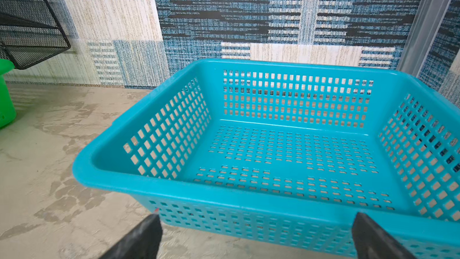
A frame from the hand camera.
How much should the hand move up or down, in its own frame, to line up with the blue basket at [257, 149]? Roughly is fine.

10 centimeters down.

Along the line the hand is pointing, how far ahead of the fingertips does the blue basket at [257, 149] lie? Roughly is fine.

19 centimeters.

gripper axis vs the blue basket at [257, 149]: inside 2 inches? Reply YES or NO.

NO.

